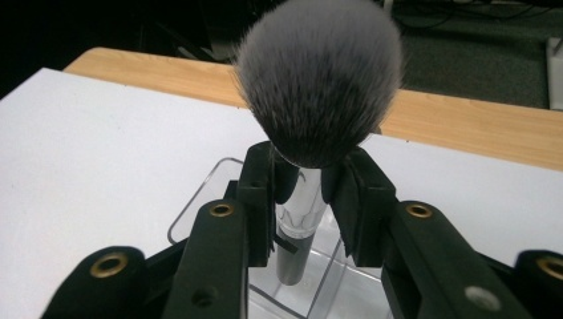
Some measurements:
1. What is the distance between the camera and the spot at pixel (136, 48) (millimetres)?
Looks like 1369 millimetres.
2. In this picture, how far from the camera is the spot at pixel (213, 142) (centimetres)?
Estimated at 33.4 centimetres.
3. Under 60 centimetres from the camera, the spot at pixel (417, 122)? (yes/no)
Yes.
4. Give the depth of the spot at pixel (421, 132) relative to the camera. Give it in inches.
About 12.7 inches from the camera.
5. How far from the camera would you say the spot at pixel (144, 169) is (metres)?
Depth: 0.326 metres.
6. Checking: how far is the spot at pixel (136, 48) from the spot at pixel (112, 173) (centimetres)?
Looks like 127.5 centimetres.
